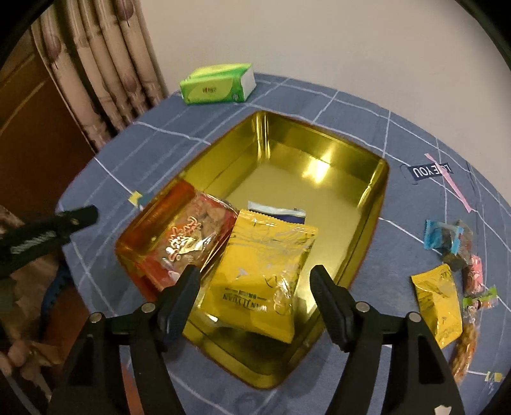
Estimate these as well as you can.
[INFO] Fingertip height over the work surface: 47 millimetres
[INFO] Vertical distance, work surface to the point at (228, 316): 30 millimetres
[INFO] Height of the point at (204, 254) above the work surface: 27 millimetres
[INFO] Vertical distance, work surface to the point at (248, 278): 37 millimetres
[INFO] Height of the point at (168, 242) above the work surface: 36 millimetres
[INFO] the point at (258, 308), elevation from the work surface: 34 millimetres
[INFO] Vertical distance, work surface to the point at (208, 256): 23 millimetres
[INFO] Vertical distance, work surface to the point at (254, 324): 31 millimetres
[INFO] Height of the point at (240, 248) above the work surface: 33 millimetres
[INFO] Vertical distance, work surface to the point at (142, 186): 0 millimetres
